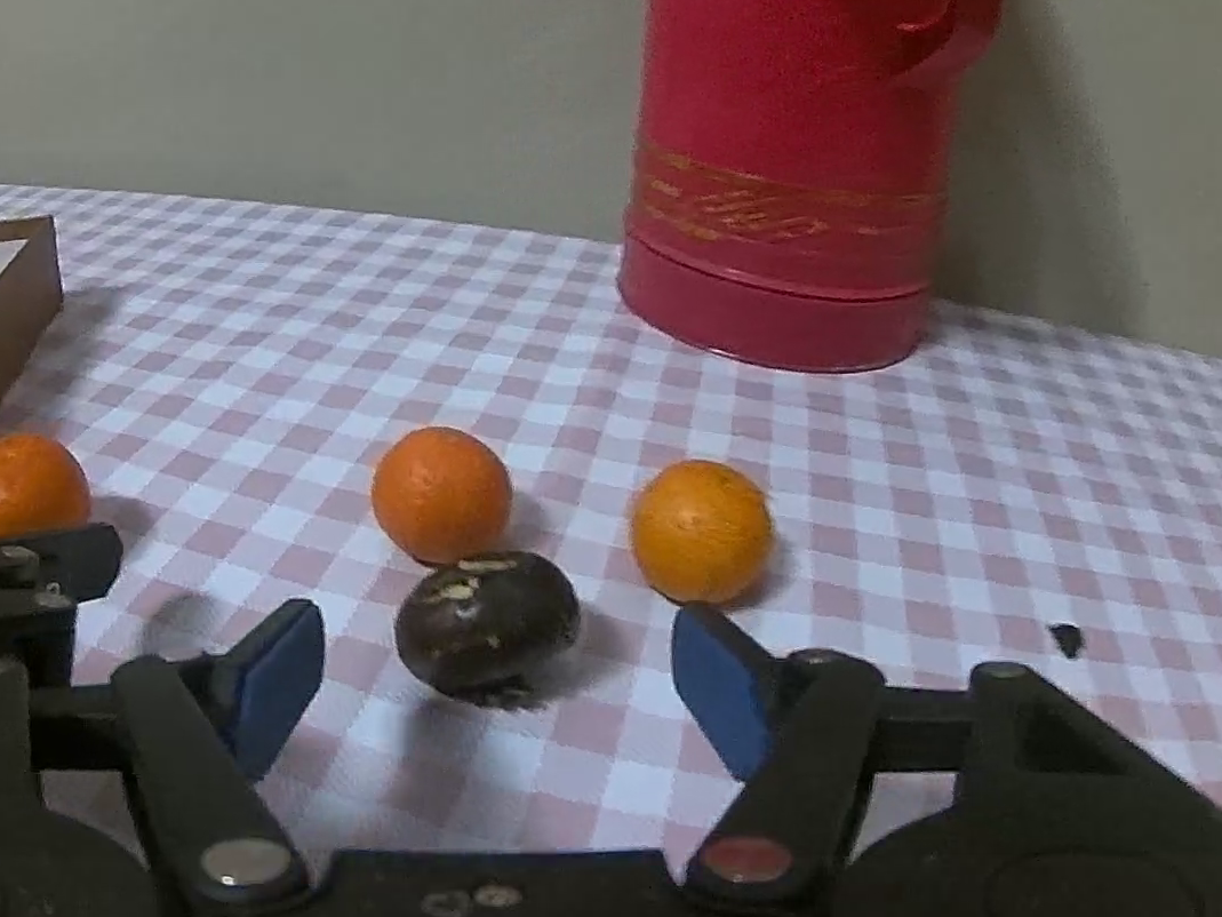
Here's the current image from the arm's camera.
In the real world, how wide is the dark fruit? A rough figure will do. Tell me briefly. I'd put it at 28 millimetres.
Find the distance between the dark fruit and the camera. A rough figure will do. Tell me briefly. 174 millimetres, roughly.
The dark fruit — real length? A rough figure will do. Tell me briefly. Around 41 millimetres, longest side.
